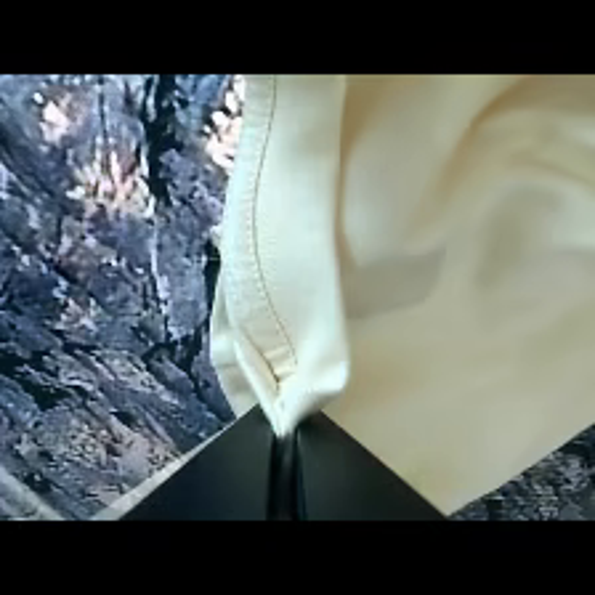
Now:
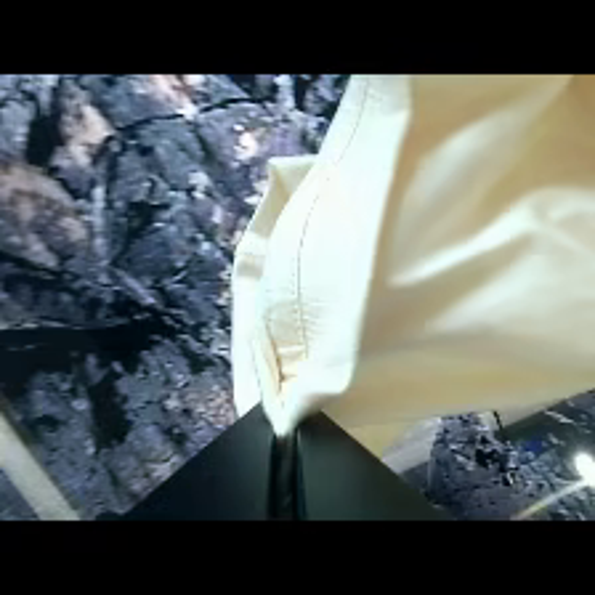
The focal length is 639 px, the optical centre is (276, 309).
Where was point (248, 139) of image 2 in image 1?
[54, 112]
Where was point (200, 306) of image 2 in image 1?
[34, 335]
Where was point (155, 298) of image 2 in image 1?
out of view
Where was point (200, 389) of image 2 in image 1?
[57, 426]
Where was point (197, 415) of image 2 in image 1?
[60, 457]
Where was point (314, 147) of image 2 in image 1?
[145, 117]
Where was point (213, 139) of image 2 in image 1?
[7, 117]
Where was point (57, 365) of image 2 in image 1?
out of view
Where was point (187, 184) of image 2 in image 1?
out of view
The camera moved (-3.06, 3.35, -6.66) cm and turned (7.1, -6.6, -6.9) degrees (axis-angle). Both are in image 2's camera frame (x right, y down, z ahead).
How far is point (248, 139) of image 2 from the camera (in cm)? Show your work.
Match in image 1: (54, 112)
Lens distortion: small
Corrected for the turn = (54, 112) rotated by (-7.1, 6.6, 6.9) degrees = (158, 181)
Disparity in x = 158 − 248 = -90 px
Pixels from centre = 158 − 276 = -118 px
Depth = (focal length × move right − pixels from centre × move ahead) / disparity = (639 × (-3.06) − (-118) × (-6.66)) / (-90) = (-1955.34 − 785.88) / (-90) = -2741.22 / (-90) = 30.5 cm
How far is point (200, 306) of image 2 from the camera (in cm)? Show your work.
Match in image 1: (34, 335)
Lens distortion: small
Corrected for the turn = (34, 335) rotated by (-7.1, 6.6, 6.9) degrees = (107, 388)
Disparity in x = 107 − 200 = -93 px
Pixels from centre = 107 − 276 = -169 px
Depth = (focal length × move right − pixels from centre × move ahead) / disparity = (639 × (-3.06) − (-169) × (-6.66)) / (-93) = (-1955.34 − 1125.54) / (-93) = -3080.88 / (-93) = 33.1 cm
